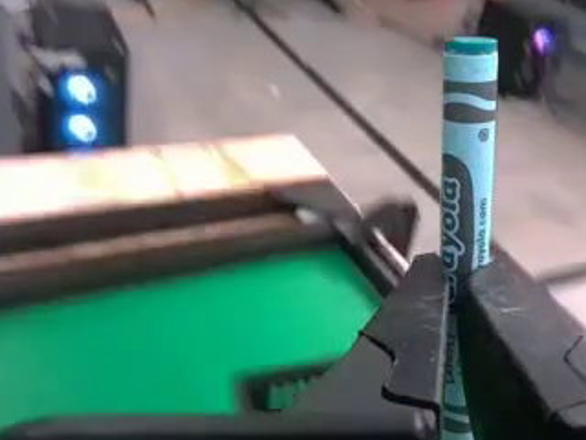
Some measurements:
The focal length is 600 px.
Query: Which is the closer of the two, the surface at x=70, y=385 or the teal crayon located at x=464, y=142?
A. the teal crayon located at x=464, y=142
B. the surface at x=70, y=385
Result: A
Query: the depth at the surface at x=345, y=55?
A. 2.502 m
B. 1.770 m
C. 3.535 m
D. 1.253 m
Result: C
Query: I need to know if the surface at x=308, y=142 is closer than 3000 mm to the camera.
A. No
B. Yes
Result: B
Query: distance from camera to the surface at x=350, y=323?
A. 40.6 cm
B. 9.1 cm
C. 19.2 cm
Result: A
